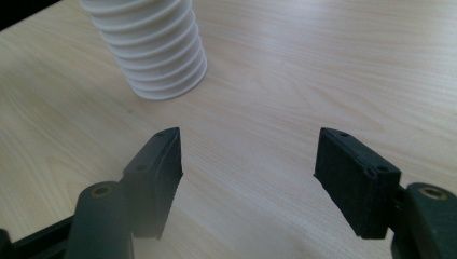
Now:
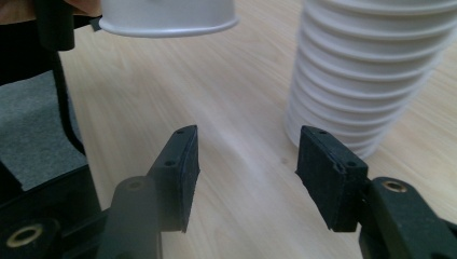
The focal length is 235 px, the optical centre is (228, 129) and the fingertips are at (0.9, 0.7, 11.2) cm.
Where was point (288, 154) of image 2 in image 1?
[134, 105]
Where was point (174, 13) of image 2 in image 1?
out of view
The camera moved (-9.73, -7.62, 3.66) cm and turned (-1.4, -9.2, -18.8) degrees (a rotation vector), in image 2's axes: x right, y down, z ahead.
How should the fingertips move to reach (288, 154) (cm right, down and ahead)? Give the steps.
In image 1: (134, 105)
Lens distortion: small
Without the rotation = (134, 105) rotated by (1.4, 9.2, 18.8) degrees = (187, 79)
Parallax in x = 187 - 288 = -101 px
Pixels from centre = 187 - 228 = -41 px
Depth = (focal length * move right - pixels from centre * move ahead) / parallax = (235 * (-9.73) - (-41) * 3.66) / (-101) = (-2286.55 - (-150.06)) / (-101) = -2136.49 / (-101) = 21.2 cm
Right of the camera = (x - centre x) * depth / focal length = (288 - 228) * 21.2 / 235 = 5.4 cm
Down from the camera = (y - centre y) * depth / focal length = (154 - 129) * 21.2 / 235 = 2.3 cm
Offset = (right, down, depth) - fingertips = (5.4, 2.3, 21.2) - (0.9, 0.7, 11.2) = (4.5, 1.6, 10.0) cm
If I closed now, would that point be between the fingertips? no
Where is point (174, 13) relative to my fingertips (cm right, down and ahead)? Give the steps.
In image 1: out of view, so can't triangulate
Depth ≈ 11.8 cm
Right of the camera = (x - centre x) * depth / focal length = (174 - 228) * 11.8 / 235 = -2.7 cm
Down from the camera = (y - centre y) * depth / focal length = (13 - 129) * 11.8 / 235 = -5.8 cm
Offset = (right, down, depth) - fingertips = (-2.7, -5.8, 11.8) - (0.9, 0.7, 11.2) = (-3.6, -6.5, 0.6) cm
If I closed now, would that point be between the fingertips? no
